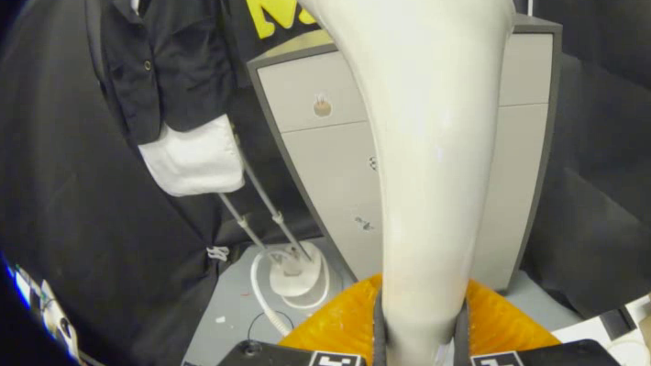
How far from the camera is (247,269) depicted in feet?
5.031

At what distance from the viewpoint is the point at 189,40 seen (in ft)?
1.568

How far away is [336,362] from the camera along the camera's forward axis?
0.071m

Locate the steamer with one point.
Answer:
[417,128]

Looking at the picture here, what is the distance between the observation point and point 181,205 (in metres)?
1.388

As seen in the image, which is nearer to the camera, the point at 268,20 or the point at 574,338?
the point at 574,338

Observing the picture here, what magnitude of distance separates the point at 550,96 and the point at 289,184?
1.055 m

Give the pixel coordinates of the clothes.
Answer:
(173, 38)

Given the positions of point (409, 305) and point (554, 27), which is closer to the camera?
point (409, 305)

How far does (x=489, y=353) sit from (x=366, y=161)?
19.26 inches

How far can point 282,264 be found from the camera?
1.180 meters

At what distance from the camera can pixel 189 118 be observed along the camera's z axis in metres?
0.562

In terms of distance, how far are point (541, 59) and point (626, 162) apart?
0.408 m

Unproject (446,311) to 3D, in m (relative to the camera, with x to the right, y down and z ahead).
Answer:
(0.041, 0.058, 0.096)

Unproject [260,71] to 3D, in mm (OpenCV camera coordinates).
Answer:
(-121, -205, 457)

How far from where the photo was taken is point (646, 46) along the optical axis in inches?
9.10

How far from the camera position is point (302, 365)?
0.070 m

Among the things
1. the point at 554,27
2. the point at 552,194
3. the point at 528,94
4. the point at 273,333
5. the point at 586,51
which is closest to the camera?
the point at 554,27

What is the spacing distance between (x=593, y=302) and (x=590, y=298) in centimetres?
1.9
